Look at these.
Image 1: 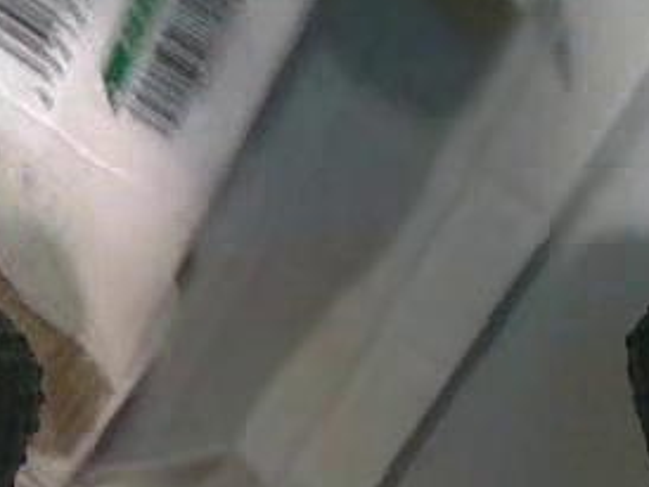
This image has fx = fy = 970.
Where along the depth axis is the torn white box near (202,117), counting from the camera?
I'd estimate 9.8 cm.
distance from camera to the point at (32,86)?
Maybe 10.5 cm.
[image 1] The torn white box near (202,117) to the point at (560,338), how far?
I get 4.7 cm.
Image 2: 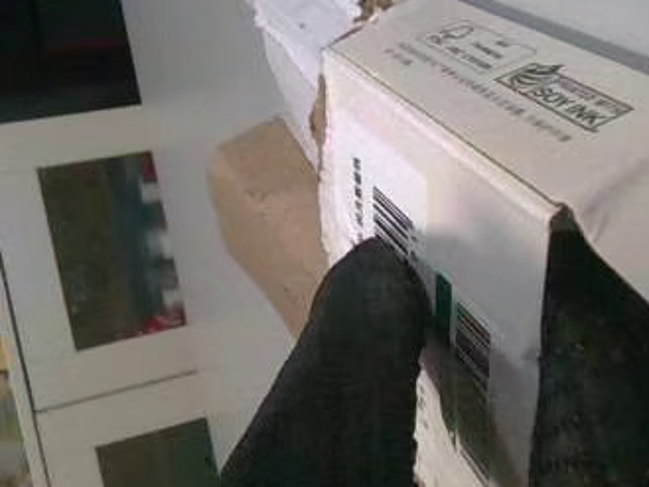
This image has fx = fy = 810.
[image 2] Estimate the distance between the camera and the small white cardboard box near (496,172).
The small white cardboard box near (496,172) sits about 8.2 cm away.
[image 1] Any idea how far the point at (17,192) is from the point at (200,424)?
Close to 3.7 cm.
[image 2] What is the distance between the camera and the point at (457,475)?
The point at (457,475) sits about 11.3 cm away.
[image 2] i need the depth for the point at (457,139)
9.0 cm from the camera.
